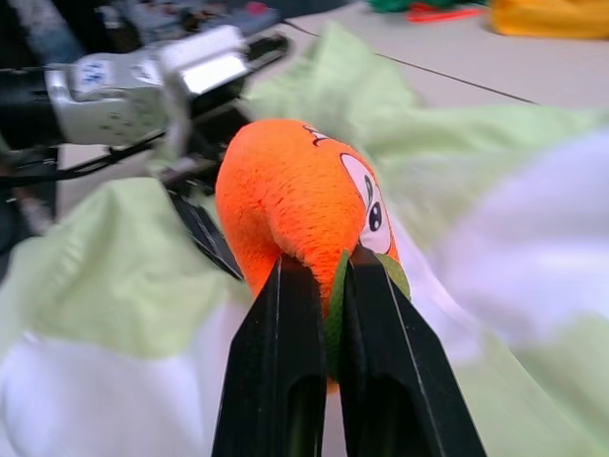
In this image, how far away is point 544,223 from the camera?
0.160 m

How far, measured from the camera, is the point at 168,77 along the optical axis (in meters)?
0.228

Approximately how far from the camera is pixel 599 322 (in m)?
0.125

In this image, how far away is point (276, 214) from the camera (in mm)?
90

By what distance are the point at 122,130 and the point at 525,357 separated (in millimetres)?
286

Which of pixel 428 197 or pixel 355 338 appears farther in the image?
pixel 428 197

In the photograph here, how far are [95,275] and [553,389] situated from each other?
21.8cm

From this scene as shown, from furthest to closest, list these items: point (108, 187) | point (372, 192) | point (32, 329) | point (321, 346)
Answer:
1. point (108, 187)
2. point (32, 329)
3. point (372, 192)
4. point (321, 346)

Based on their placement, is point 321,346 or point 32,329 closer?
point 321,346

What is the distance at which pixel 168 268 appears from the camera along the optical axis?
0.217 metres

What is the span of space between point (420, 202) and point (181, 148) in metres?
0.155

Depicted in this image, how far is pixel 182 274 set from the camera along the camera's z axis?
0.213 meters

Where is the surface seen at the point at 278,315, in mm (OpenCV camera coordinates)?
(-5, 15, 68)

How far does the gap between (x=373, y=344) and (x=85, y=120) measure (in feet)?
0.941

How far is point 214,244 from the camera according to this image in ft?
0.673

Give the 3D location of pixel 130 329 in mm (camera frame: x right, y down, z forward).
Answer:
(-86, 50, 191)

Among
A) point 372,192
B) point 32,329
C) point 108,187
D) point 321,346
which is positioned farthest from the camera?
point 108,187

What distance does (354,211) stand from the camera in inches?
3.54

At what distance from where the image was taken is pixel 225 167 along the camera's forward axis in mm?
117

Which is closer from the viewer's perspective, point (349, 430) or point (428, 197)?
point (349, 430)

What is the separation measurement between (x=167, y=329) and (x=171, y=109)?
140 millimetres

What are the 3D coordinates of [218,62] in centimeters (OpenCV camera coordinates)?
(-4.9, -9.5, 22.2)

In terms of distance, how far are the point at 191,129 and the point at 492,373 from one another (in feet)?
0.665
